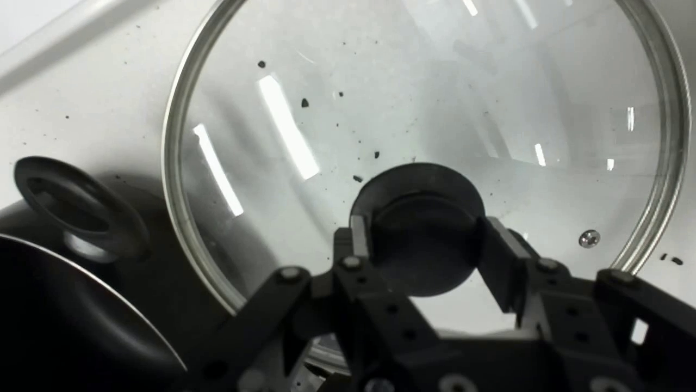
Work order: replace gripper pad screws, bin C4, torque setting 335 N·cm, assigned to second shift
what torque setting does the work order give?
335 N·cm
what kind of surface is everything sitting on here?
It's a pale, whitish surface with small dark specks scattered on it.
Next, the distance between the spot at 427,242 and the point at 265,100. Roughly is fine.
That's roughly 17 centimetres.
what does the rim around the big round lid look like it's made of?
The rim looks like shiny metal, probably steel.
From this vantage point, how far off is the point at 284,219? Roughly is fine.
32 centimetres.
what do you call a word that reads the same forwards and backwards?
It's called a palindrome, like "level".
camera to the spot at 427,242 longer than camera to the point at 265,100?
nope
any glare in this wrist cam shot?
Yes, bright streaky reflections on the glass.
